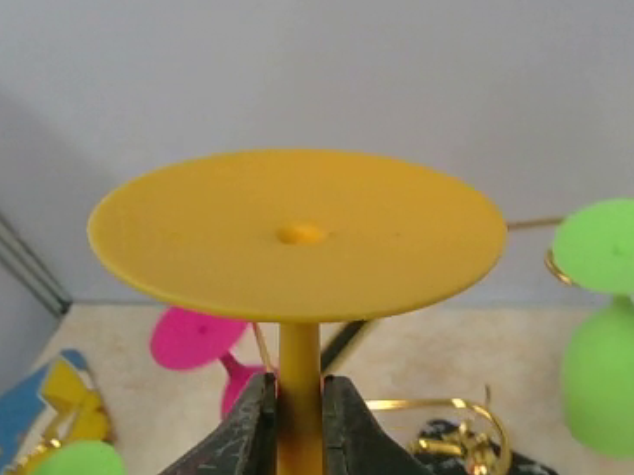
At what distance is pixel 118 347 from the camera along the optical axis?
3.036ft

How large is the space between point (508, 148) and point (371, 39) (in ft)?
0.52

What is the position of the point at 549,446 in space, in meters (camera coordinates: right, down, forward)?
(0.211, 0.189, 0.598)

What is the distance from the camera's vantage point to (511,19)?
53.6cm

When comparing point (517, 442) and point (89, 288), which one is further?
point (89, 288)

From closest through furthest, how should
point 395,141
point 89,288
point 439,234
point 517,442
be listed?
point 439,234
point 517,442
point 395,141
point 89,288

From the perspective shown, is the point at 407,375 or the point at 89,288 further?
the point at 89,288

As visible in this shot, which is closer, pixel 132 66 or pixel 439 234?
pixel 439 234

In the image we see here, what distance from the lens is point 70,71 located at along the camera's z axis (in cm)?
73.1

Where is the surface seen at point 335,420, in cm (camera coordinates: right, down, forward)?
(0.3, 3.1, 11.2)

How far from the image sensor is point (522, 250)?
70.4 centimetres

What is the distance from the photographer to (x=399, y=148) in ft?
2.18

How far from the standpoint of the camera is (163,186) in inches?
5.48

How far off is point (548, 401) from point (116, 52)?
542 millimetres

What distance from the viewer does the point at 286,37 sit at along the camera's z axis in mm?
615

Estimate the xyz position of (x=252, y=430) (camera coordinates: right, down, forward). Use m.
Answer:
(-0.010, 0.031, 0.105)

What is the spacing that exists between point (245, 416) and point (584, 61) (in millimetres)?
510

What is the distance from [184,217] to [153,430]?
72.4 centimetres

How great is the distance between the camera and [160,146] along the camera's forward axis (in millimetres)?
772

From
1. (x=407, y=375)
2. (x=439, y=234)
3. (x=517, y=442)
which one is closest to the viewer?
(x=439, y=234)

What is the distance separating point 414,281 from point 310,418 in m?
0.04

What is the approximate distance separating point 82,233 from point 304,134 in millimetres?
422

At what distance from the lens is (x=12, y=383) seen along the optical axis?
101.1cm
